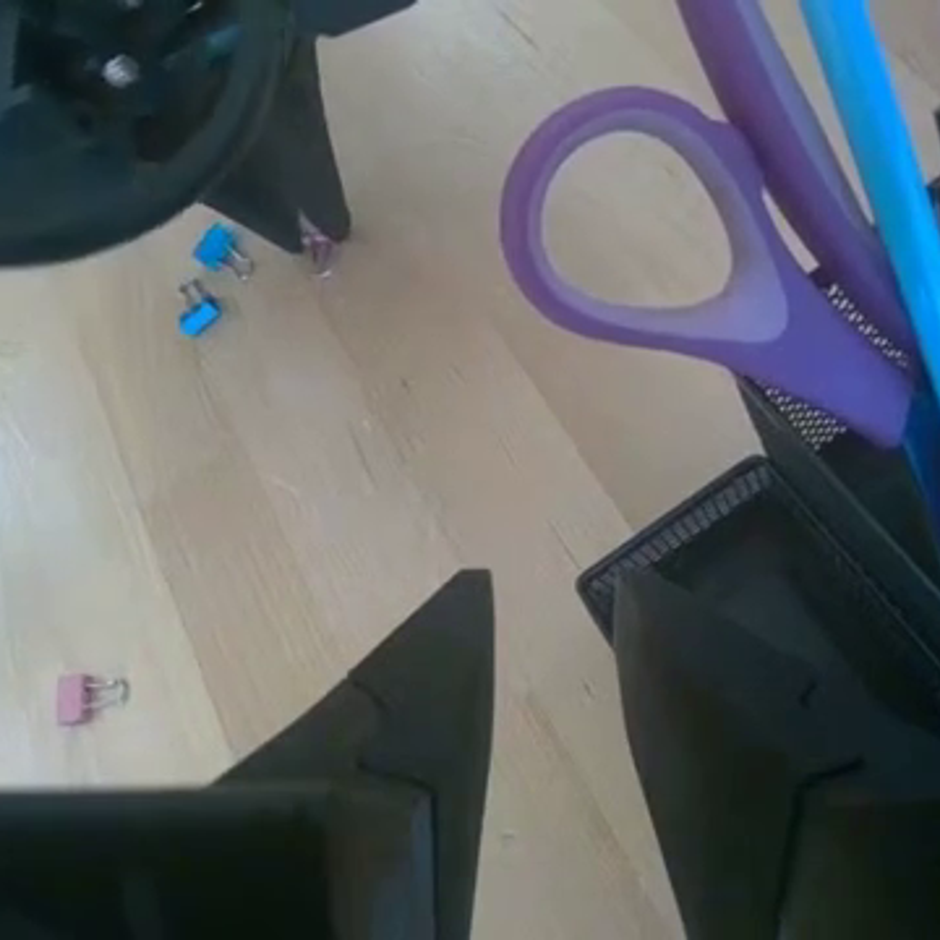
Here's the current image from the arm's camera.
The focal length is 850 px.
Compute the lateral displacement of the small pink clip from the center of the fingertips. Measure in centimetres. left by 14.7 centimeters
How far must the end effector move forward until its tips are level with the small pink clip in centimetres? 14.3 centimeters
